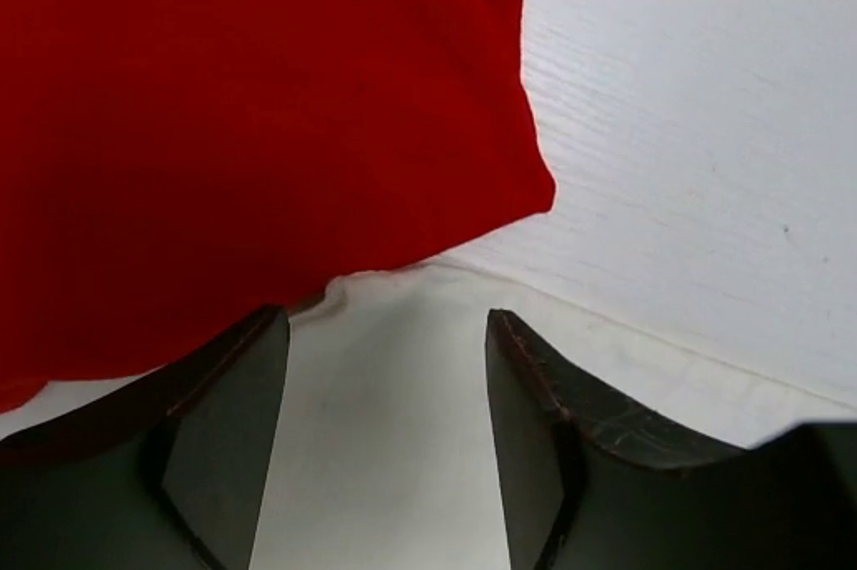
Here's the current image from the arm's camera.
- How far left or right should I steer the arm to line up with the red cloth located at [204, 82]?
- 37 mm left
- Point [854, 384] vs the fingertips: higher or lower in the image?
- lower
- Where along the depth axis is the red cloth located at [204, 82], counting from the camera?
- 136 mm
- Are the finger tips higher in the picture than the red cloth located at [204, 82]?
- no
